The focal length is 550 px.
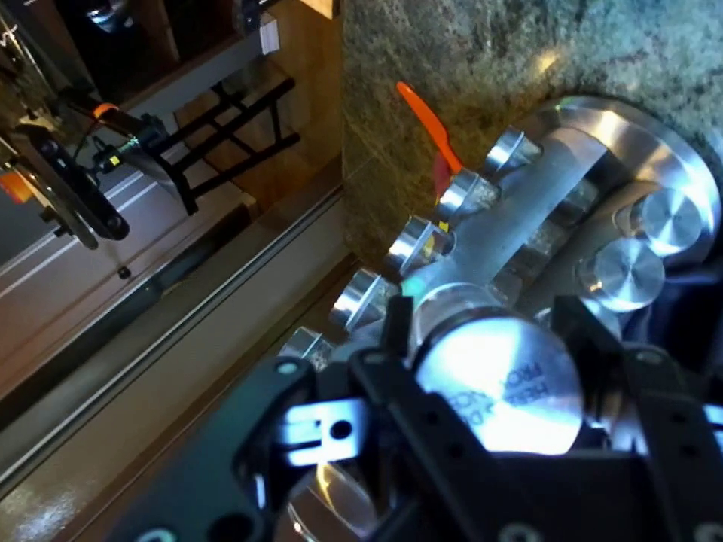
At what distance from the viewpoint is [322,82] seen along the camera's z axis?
2467 mm

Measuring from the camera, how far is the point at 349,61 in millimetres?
601

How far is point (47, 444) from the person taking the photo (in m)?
0.820

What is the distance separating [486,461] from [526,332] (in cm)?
6.5

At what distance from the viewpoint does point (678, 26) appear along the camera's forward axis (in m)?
0.348

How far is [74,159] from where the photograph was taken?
68.4 centimetres

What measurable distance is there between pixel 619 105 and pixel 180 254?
12.154ft

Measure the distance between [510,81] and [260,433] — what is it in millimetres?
442

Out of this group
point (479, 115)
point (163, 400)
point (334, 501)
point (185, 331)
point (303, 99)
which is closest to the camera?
point (334, 501)

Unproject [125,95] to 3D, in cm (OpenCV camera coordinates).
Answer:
(-88.4, -65.8, 210.7)

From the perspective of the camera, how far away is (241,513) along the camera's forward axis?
0.278 ft

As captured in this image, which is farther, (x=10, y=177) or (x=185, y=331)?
(x=10, y=177)

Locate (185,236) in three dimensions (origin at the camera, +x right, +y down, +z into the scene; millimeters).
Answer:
(-1217, -238, 3876)

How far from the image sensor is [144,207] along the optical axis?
3.994 m

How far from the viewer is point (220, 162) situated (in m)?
3.311

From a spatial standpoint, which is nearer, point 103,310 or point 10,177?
point 10,177

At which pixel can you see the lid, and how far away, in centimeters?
[500, 385], 14.2 centimeters

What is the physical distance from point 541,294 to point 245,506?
0.314m
